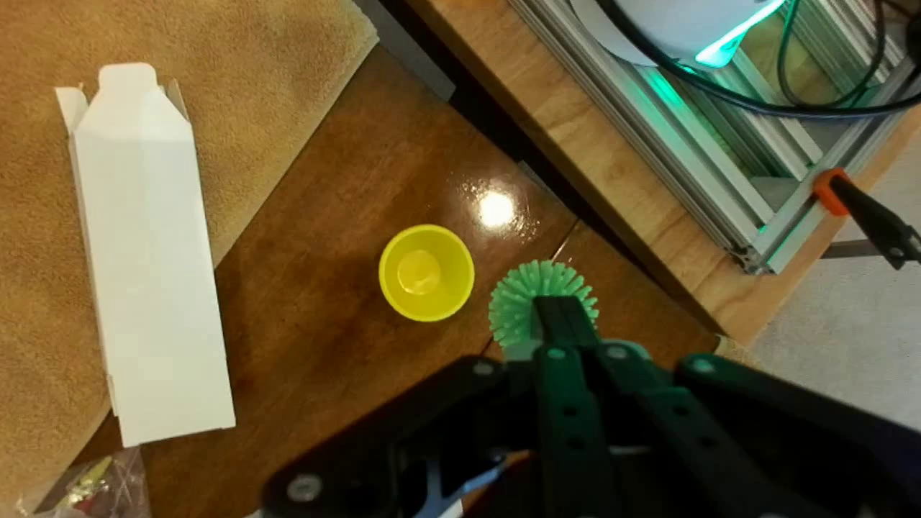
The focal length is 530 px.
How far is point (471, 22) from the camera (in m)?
0.423
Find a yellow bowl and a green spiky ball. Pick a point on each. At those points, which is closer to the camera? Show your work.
Yellow bowl: pixel (427, 261), depth ≈ 35.4 cm
Green spiky ball: pixel (545, 278), depth ≈ 18.1 cm
Compare the depths: 18.1 < 35.4
Answer: green spiky ball
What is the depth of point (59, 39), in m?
0.306
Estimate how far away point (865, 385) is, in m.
1.395
